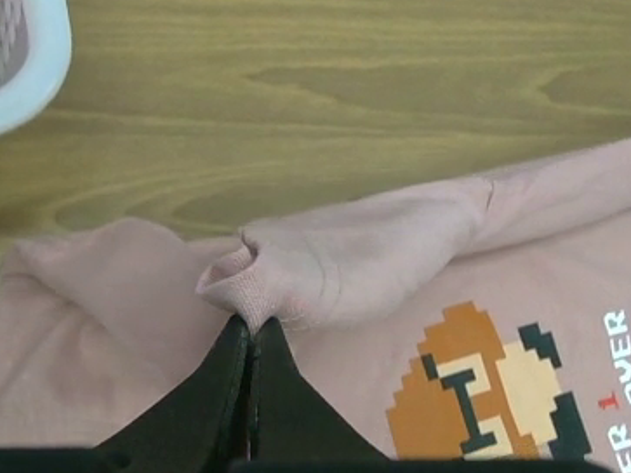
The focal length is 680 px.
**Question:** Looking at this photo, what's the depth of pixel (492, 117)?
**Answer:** 16.5 in.

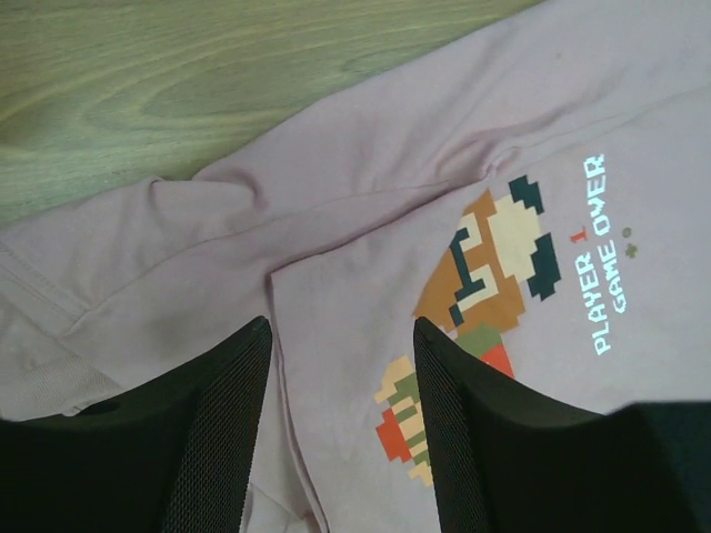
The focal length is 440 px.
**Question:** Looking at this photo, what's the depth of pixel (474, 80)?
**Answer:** 9.2 in.

